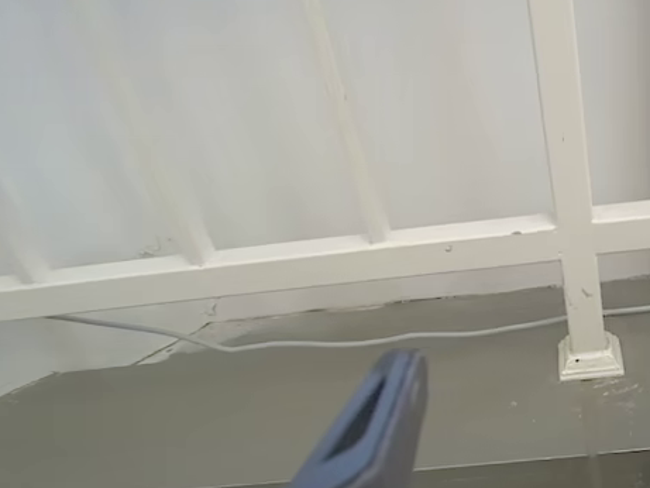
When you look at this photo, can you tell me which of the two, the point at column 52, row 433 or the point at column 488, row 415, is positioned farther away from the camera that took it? point at column 52, row 433
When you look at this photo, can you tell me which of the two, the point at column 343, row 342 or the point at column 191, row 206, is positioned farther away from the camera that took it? point at column 343, row 342
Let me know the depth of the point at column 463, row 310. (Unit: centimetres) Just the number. 93.0
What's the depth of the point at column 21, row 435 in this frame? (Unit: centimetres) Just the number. 96.8
